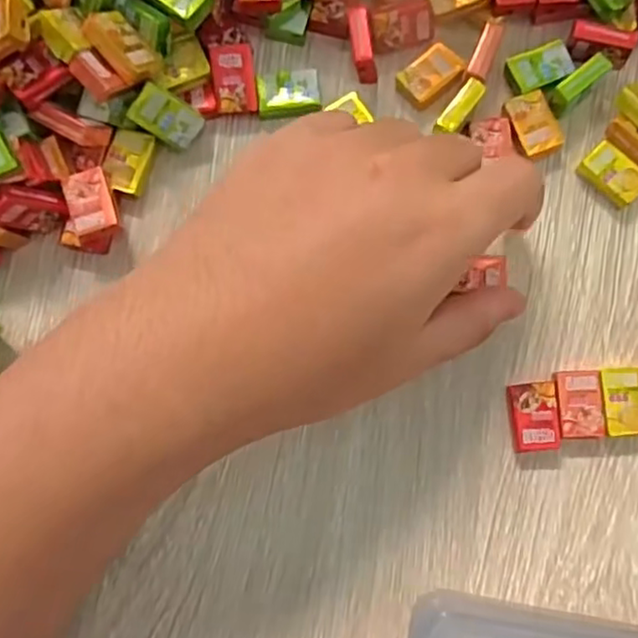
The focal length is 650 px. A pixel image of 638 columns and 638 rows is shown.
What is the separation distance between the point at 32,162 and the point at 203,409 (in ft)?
0.464

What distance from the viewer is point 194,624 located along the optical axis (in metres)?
0.247

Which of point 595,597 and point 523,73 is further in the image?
point 523,73

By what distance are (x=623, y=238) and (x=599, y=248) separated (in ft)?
0.036

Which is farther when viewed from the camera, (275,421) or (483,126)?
(483,126)

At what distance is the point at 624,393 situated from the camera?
0.782 ft

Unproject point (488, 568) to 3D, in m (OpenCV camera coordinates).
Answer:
(0.063, 0.093, 0.240)

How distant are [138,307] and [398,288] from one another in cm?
7.3

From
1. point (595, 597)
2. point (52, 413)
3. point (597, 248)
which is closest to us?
point (52, 413)

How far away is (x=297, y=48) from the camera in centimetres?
28.5

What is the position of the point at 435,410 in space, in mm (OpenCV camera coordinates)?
(46, 36, 252)

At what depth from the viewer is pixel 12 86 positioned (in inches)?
9.97

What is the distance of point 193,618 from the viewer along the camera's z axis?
247 mm

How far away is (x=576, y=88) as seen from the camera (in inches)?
9.96

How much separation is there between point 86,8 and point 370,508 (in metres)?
0.217

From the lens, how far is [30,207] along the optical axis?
259mm

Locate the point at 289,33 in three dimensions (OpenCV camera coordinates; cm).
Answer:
(-1.2, -12.1, 27.9)

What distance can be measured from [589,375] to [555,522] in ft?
0.188

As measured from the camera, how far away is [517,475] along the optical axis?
0.803ft

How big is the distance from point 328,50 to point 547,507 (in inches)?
8.23

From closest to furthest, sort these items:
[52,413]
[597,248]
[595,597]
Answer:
1. [52,413]
2. [595,597]
3. [597,248]

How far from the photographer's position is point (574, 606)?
0.234 meters

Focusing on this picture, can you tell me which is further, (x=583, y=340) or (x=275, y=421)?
(x=583, y=340)
